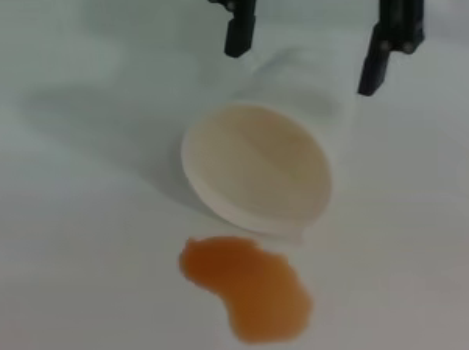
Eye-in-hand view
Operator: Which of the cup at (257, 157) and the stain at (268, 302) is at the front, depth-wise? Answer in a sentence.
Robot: The nearer one is the stain.
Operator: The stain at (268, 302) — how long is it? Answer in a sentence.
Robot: My estimate is 62 mm.
